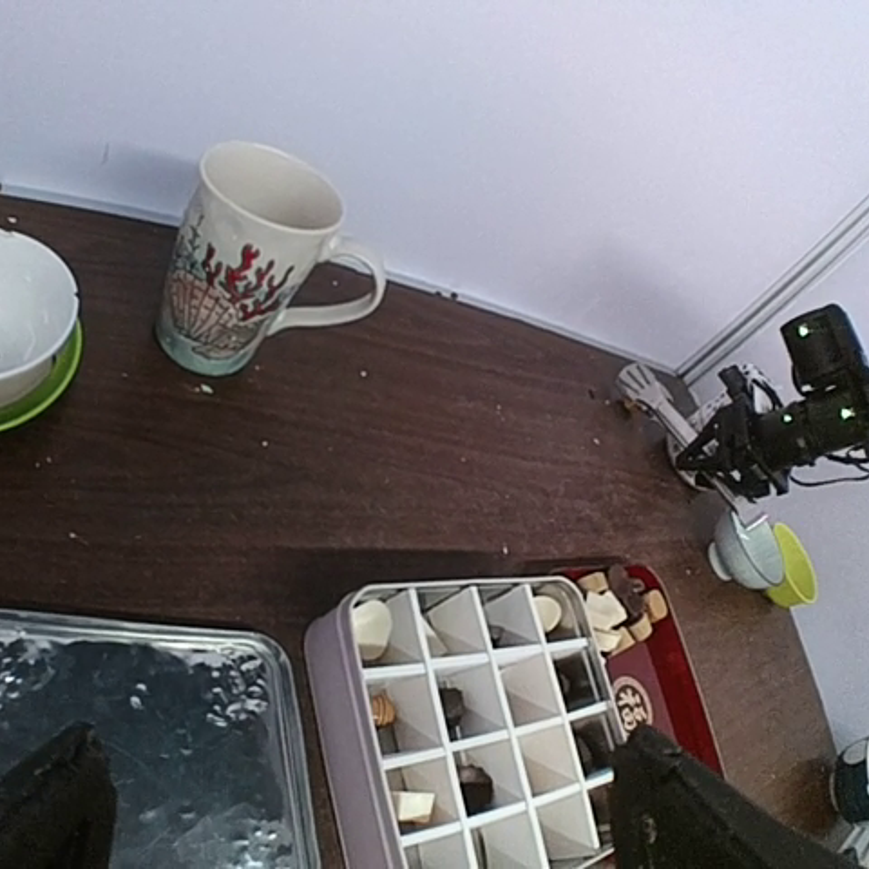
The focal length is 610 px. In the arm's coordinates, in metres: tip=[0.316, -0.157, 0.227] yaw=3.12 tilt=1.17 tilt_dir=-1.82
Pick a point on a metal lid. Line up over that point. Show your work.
Metal lid: pixel (107, 726)
Where the gripper would land: (150, 819)
Error right in the image ≈ -0.027 m
Error up in the image ≈ 0.041 m
Image right, in the arm's axes = (cos(yaw), sin(yaw)) = (cos(3.12), sin(3.12)) = (-1.000, 0.022)
Image up, in the arm's axes = (-sin(yaw), cos(yaw)) = (-0.022, -1.000)
Move = error right × image right + error up × image up = -0.027 × (-1.000, 0.022) + 0.041 × (-0.022, -1.000) = (0.026, -0.042) m
Goal = tip + move = (0.316, -0.157) + (0.026, -0.042) = (0.342, -0.199) m
Length of the move = √(0.026² + (-0.042)²) = 0.049 m
Lined up already (within 0.02 m)? 0.049 ≥ 0.02, so no
